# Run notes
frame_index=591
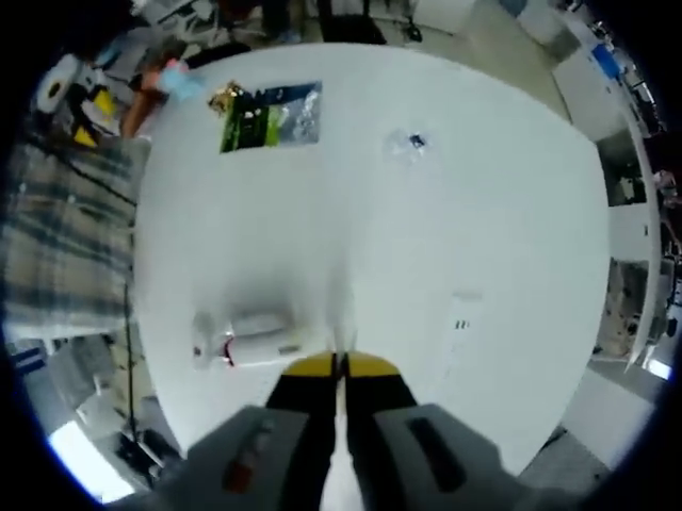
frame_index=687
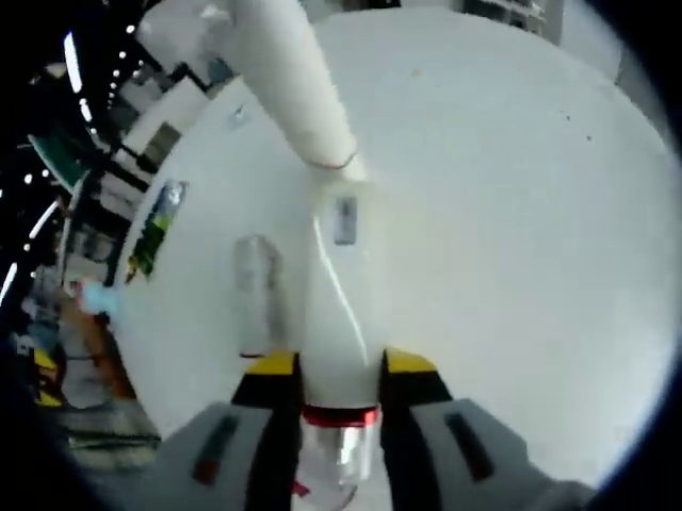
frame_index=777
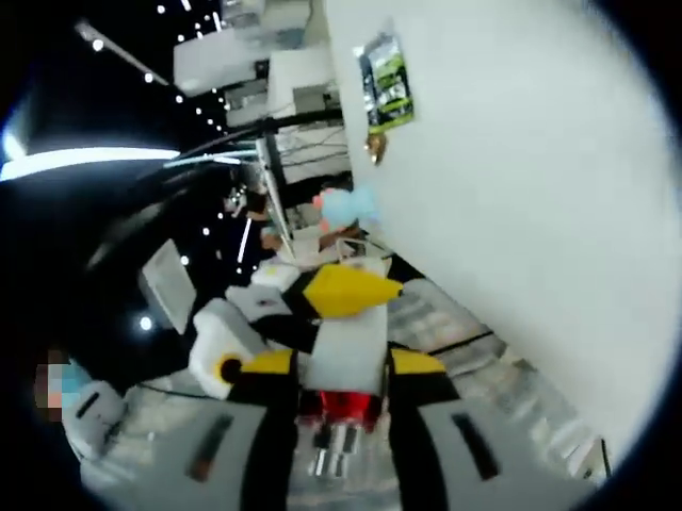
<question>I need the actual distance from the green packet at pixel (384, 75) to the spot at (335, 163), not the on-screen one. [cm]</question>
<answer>167.2 centimetres</answer>
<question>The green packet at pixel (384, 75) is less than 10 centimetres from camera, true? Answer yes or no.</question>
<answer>no</answer>
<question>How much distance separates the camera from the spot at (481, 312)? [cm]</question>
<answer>19.9 centimetres</answer>
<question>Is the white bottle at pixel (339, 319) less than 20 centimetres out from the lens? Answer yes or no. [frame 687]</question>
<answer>yes</answer>
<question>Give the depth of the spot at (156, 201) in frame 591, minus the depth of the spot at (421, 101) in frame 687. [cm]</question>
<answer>11.2 centimetres</answer>
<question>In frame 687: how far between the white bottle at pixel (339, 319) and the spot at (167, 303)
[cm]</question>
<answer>23.6 centimetres</answer>
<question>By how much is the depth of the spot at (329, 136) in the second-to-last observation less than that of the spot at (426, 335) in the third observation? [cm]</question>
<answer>10.4 centimetres</answer>
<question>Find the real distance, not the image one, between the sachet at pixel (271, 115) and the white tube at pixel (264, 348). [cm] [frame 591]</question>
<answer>33.0 centimetres</answer>
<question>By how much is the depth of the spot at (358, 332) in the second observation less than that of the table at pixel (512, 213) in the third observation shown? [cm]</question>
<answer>4.3 centimetres</answer>
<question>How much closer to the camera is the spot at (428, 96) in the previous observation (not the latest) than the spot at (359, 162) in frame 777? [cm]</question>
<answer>23.0 centimetres</answer>
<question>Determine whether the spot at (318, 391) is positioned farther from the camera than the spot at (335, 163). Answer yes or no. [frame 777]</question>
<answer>no</answer>
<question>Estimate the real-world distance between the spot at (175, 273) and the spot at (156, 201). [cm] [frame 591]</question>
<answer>13.9 centimetres</answer>
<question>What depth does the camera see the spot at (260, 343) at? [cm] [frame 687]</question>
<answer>12.0 centimetres</answer>
